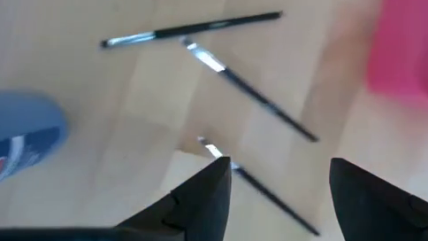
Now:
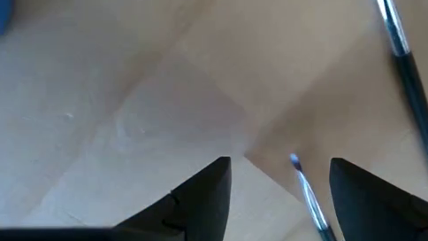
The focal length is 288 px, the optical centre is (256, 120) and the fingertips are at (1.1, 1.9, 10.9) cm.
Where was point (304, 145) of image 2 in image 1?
[205, 130]
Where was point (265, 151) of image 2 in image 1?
[184, 141]
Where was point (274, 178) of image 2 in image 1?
[195, 154]
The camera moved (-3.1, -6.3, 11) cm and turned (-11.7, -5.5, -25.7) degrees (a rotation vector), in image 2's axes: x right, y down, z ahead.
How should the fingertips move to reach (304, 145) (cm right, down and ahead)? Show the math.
In image 1: (205, 130)
Lens distortion: small
Without the rotation = (205, 130) rotated by (11.7, 5.5, 25.7) degrees = (245, 56)
Disparity in y = 56 - 145 = -89 px
Pixels from centre = 56 - 120 = -64 px
Depth = (focal length * move down - pixels from centre * move ahead) / disparity = (288 * (-6.3) - (-64) * 11) / (-89) = (-1814.4 - (-704)) / (-89) = -1110.4 / (-89) = 12.5 cm
Right of the camera = (x - centre x) * depth / focal length = (304 - 256) * 12.5 / 288 = 2.1 cm
Down from the camera = (y - centre y) * depth / focal length = (145 - 120) * 12.5 / 288 = 1.1 cm
Offset = (right, down, depth) - fingertips = (2.1, 1.1, 12.5) - (1.1, 1.9, 10.9) = (1.0, -0.8, 1.6) cm
Between the fingers? no
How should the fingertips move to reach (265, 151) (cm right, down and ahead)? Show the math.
In image 1: (184, 141)
Lens distortion: small
Without the rotation = (184, 141) rotated by (11.7, 5.5, 25.7) degrees = (222, 57)
Disparity in y = 57 - 151 = -94 px
Pixels from centre = 57 - 120 = -63 px
Depth = (focal length * move down - pixels from centre * move ahead) / disparity = (288 * (-6.3) - (-63) * 11) / (-94) = (-1814.4 - (-693)) / (-94) = -1121.4 / (-94) = 11.9 cm
Right of the camera = (x - centre x) * depth / focal length = (265 - 256) * 11.9 / 288 = 0.4 cm
Down from the camera = (y - centre y) * depth / focal length = (151 - 120) * 11.9 / 288 = 1.3 cm
Offset = (right, down, depth) - fingertips = (0.4, 1.3, 11.9) - (1.1, 1.9, 10.9) = (-0.7, -0.6, 1.0) cm
Between the fingers? maybe
